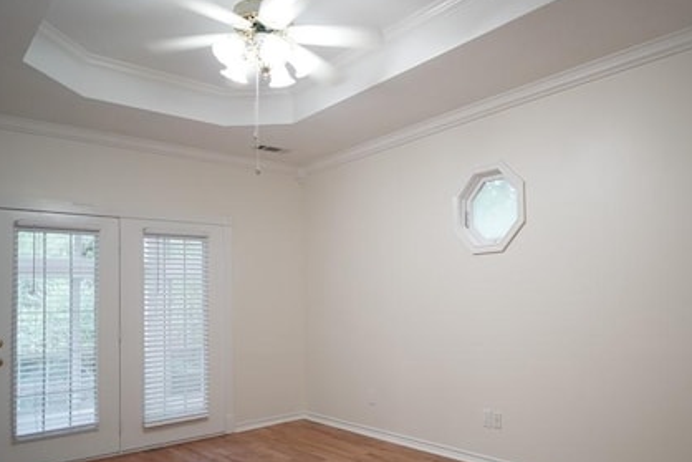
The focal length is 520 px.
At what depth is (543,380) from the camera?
3.49 meters

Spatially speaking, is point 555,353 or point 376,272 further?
point 376,272

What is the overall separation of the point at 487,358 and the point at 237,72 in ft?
8.71

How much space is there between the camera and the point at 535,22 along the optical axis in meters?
2.92

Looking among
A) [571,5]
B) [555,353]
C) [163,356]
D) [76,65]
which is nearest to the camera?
[571,5]

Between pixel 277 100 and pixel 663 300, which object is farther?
pixel 277 100

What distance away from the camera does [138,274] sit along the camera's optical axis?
4937 millimetres

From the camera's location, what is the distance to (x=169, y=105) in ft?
14.9

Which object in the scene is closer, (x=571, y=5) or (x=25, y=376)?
(x=571, y=5)

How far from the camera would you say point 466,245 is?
13.6ft

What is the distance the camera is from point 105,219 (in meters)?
4.87

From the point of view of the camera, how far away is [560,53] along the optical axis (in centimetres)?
327

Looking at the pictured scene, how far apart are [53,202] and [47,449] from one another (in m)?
2.00

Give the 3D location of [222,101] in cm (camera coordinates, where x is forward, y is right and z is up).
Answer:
(476, -103, 109)

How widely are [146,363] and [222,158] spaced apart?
6.98 feet

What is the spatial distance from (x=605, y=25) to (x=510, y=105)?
3.42 ft

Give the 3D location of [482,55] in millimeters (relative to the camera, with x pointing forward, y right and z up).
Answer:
(3330, 868, 1094)

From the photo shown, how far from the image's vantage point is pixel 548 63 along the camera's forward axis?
3411 mm

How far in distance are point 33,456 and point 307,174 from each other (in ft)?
11.9

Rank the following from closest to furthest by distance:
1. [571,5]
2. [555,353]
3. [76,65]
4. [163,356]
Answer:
1. [571,5]
2. [555,353]
3. [76,65]
4. [163,356]

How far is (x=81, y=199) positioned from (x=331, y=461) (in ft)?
10.1

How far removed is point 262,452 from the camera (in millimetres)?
4517

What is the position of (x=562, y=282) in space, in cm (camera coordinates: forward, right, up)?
(345, 149, -35)
